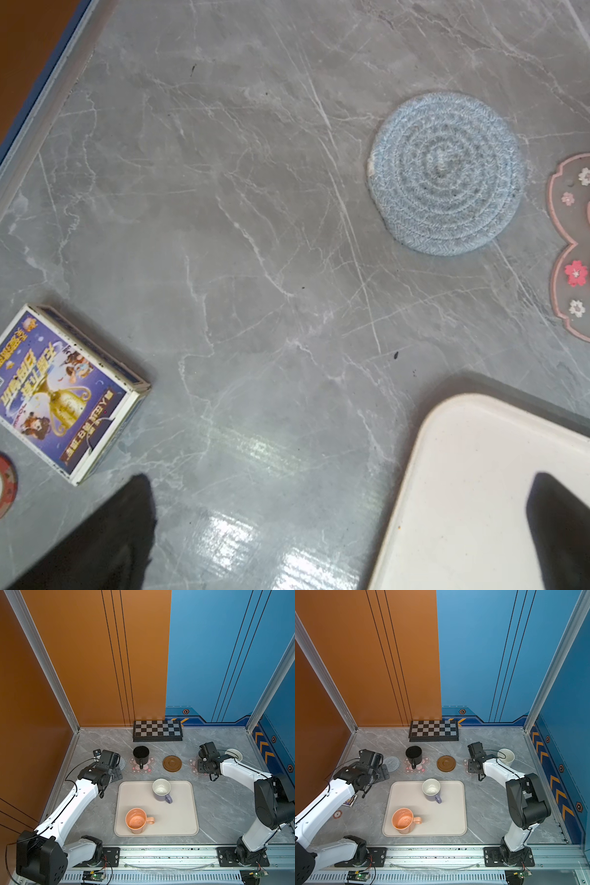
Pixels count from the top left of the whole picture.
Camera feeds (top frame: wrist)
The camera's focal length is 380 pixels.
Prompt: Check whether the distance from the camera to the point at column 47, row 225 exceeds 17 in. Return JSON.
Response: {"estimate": false}

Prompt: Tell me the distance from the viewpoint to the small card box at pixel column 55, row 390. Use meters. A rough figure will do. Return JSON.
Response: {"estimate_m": 0.25}

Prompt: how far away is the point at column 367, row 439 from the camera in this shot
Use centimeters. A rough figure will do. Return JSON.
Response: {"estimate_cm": 24}

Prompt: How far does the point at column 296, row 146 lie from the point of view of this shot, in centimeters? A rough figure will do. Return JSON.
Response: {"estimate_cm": 27}

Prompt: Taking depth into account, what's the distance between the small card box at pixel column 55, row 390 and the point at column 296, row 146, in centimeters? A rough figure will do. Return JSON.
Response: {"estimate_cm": 21}

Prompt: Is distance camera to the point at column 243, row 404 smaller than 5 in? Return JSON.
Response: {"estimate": false}

